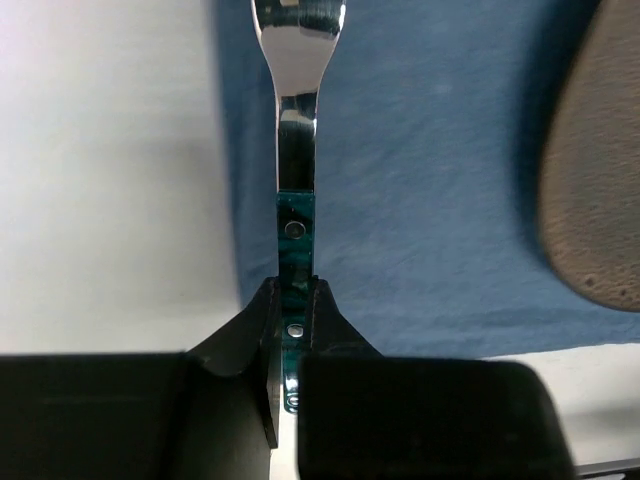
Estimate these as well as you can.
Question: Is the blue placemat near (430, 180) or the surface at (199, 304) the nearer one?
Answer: Closer: the blue placemat near (430, 180)

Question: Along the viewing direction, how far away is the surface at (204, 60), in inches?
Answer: Around 5.1 inches.

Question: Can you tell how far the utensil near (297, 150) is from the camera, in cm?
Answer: Somewhere near 11.7 centimeters.

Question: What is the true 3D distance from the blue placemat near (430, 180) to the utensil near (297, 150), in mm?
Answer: Close to 73 millimeters.

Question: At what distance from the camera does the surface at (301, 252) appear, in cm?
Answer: Estimated at 13.4 centimeters.

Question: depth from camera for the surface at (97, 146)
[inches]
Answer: Somewhere near 5.6 inches.

